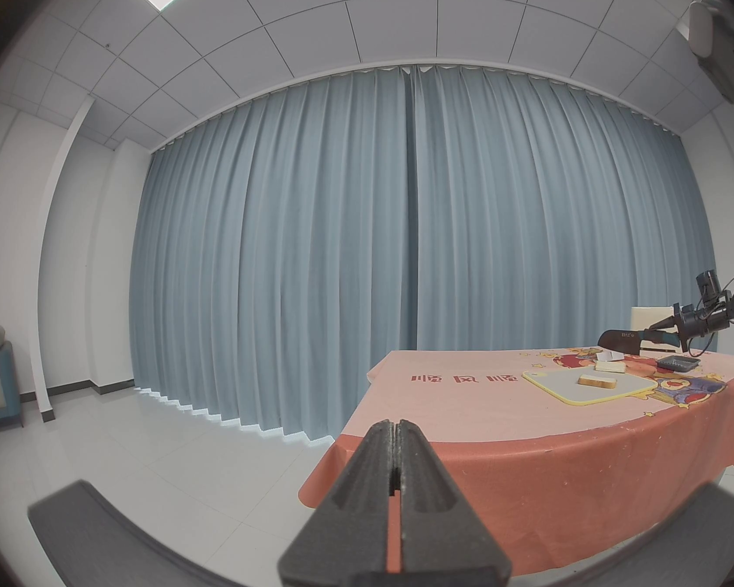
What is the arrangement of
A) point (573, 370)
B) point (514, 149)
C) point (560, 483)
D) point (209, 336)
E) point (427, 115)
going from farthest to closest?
1. point (209, 336)
2. point (427, 115)
3. point (514, 149)
4. point (573, 370)
5. point (560, 483)

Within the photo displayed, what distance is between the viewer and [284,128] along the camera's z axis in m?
1.55

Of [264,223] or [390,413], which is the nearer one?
[390,413]

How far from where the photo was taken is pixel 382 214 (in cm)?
131.2

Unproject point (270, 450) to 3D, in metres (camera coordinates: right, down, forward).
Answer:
(-0.642, 0.990, 1.214)

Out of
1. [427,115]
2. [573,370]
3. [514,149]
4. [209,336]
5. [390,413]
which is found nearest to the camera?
[390,413]

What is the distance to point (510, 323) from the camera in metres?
1.15

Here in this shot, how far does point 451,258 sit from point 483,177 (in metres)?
0.56

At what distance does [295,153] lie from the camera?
147.2 cm

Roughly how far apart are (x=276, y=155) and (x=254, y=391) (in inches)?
67.84

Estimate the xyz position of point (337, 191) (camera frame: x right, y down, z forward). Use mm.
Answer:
(-191, -640, 1377)

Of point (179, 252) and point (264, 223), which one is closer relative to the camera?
point (264, 223)

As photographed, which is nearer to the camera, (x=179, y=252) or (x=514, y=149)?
(x=514, y=149)

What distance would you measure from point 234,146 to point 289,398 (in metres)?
2.07

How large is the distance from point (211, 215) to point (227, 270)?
511 mm

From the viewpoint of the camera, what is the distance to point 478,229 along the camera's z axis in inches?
47.76

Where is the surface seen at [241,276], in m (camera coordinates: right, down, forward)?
(-0.878, -0.124, 1.493)

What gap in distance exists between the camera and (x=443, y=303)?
122.1 centimetres

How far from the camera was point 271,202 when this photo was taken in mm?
1484

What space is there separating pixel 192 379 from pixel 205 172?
1.76m

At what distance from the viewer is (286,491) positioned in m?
0.87

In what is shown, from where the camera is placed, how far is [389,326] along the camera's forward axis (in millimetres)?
1257

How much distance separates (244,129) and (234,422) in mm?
2401
